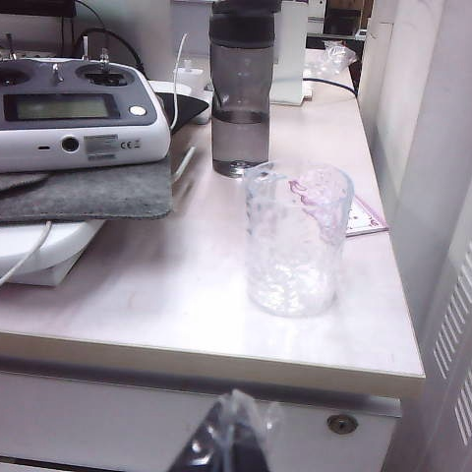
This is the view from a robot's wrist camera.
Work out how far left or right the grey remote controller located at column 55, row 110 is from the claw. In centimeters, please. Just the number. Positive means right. -17.0
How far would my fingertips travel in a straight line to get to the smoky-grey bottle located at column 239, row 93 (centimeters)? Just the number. 44.6
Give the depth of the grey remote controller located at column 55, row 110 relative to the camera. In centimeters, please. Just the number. 37.0
